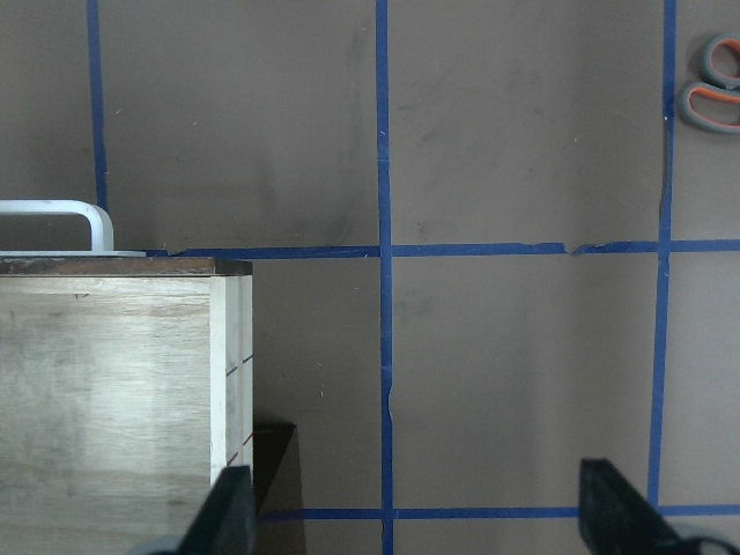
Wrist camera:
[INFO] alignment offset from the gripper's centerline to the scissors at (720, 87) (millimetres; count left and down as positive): [-269, -185]
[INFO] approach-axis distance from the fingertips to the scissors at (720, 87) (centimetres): 29.7
